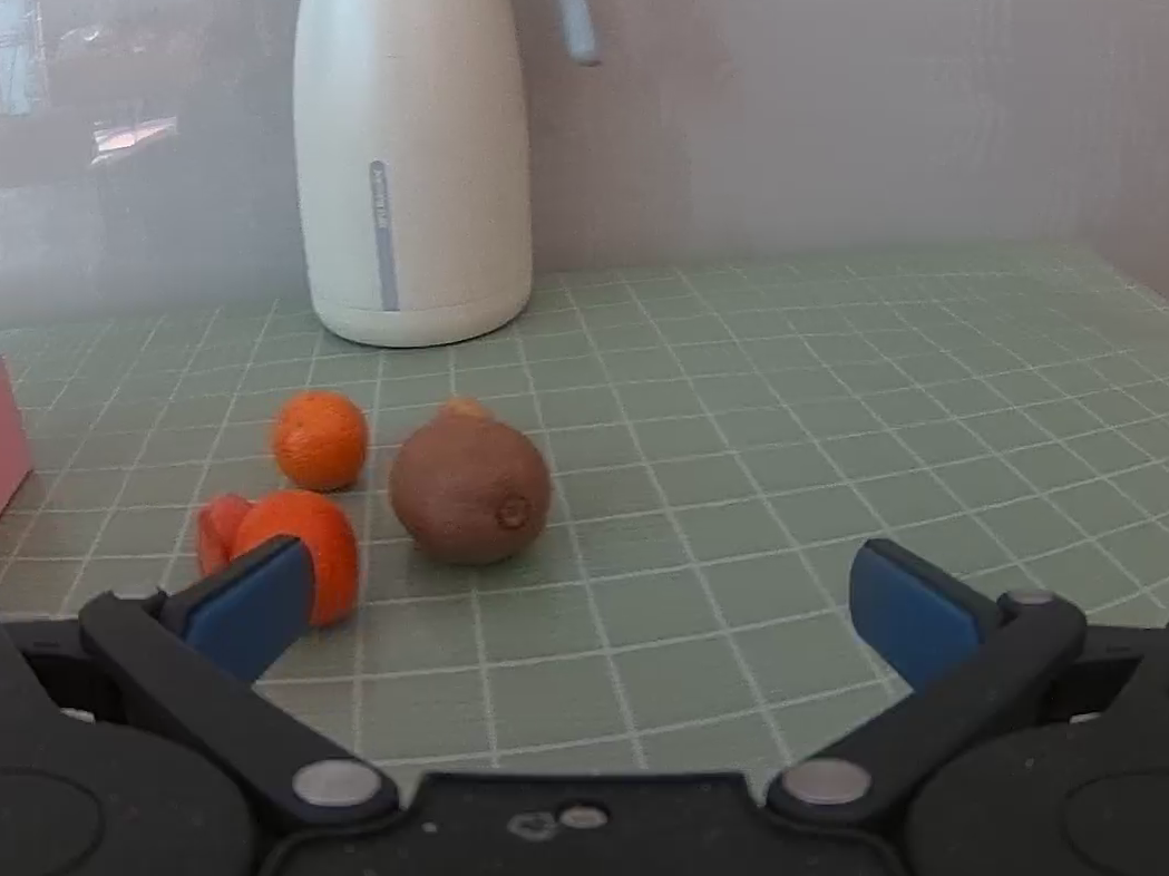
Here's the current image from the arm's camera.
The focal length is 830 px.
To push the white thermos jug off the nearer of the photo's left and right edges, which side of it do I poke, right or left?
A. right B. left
A

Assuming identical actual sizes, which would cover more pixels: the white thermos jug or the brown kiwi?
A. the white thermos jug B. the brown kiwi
B

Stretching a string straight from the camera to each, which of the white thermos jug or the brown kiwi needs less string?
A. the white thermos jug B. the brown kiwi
B

